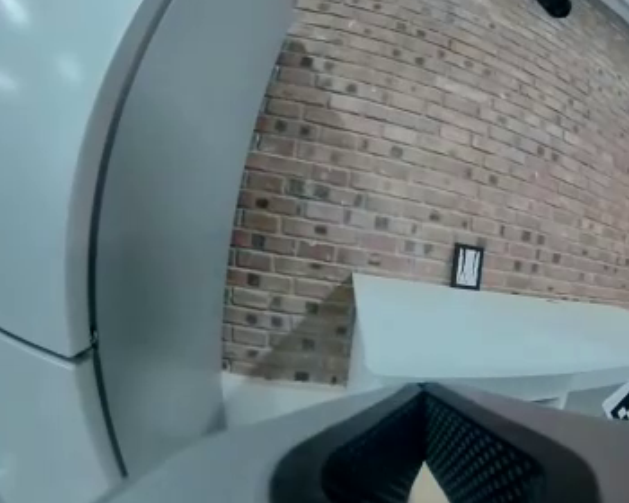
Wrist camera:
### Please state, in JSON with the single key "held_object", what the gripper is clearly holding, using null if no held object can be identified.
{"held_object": null}

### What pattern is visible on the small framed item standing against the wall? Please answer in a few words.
Dark vertical lines on white

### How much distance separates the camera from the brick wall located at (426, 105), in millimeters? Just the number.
790

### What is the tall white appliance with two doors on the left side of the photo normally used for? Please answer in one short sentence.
It is normally used for keeping food and drinks cold.

